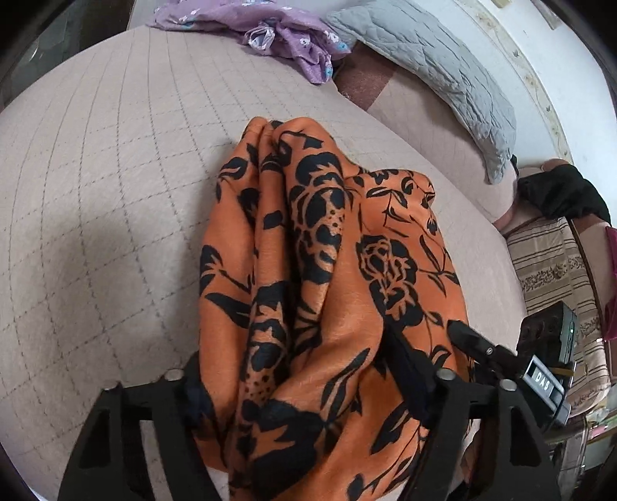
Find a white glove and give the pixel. not visible
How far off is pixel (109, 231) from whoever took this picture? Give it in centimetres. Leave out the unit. 10.6
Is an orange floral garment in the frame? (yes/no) yes
